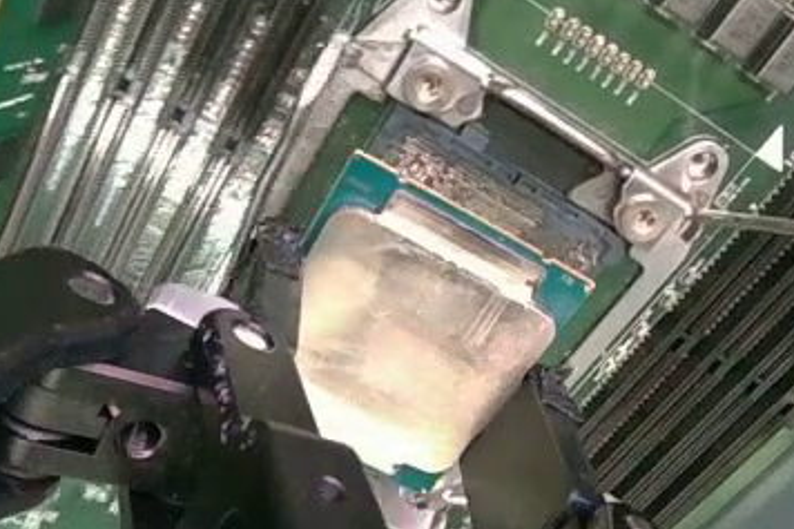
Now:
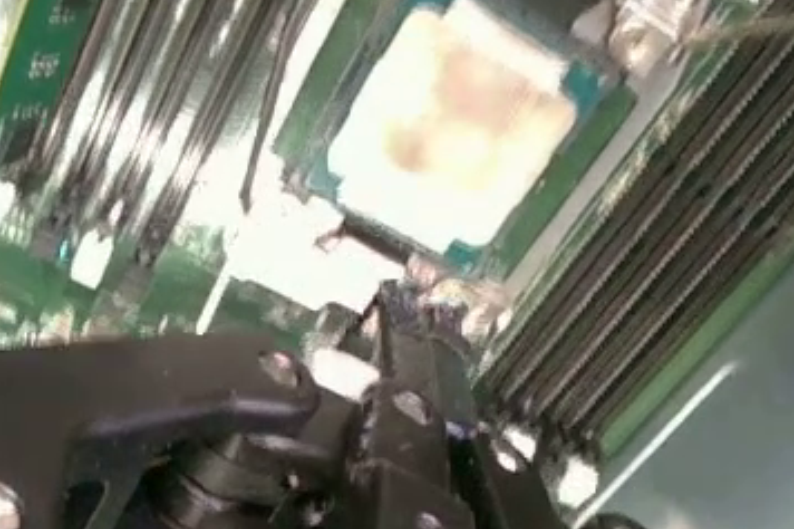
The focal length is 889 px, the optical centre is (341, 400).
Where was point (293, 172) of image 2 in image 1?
hidden
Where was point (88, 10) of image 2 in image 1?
[12, 175]
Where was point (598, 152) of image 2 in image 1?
[597, 322]
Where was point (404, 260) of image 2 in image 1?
hidden
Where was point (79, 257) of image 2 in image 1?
hidden
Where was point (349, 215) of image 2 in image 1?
hidden
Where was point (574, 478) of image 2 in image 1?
out of view
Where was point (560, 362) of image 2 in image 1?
out of view
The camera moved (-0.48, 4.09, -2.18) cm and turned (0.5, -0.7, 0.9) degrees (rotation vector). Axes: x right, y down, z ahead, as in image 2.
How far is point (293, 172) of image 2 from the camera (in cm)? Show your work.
Match in image 1: hidden, so can't triangulate
Estimated depth: about 19.9 cm
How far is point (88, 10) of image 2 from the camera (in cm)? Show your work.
Match in image 1: (12, 175)
Lens distortion: small
With the camera's turn undone = (12, 175) rotated by (-0.5, 0.7, -0.9) degrees = (22, 189)
Parallax in y = 189 - 10 = 179 px
Pixels from centre = 189 - 400 = -211 px
Depth = (focal length * move down - pixels from centre * move ahead) / parallax = (889 * 4.09 - (-211) * (-2.18)) / 179 = (3636.01 - 459.98) / 179 = 3176.03 / 179 = 17.7 cm
